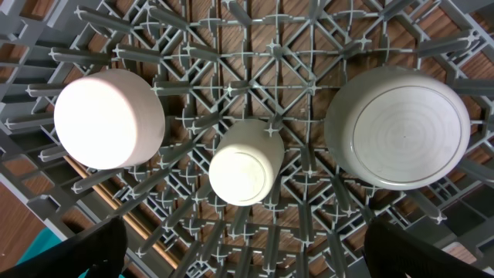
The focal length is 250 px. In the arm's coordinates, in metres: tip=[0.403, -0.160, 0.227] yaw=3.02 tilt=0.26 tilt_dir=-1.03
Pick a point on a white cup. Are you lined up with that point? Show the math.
White cup: pixel (109, 109)
Spot straight below the gripper: (270, 143)
Error right in the picture ≈ -0.165 m
Error up in the picture ≈ 0.027 m
Picture right, in the arm's axes = (cos(yaw), sin(yaw)) = (cos(3.02), sin(3.02)) = (-0.993, 0.121)
Picture up, in the arm's axes = (-sin(yaw), cos(yaw)) = (-0.121, -0.993)
Move = error right × picture right + error up × picture up = -0.165 × (-0.993, 0.121) + 0.027 × (-0.121, -0.993) = (0.161, -0.047) m
Target = tip + move = (0.403, -0.160) + (0.161, -0.047) = (0.564, -0.207) m
Distance to move = √(0.161² + (-0.047)²) = 0.168 m
Lined up (within 0.02 m)? 0.168 ≥ 0.02, so no
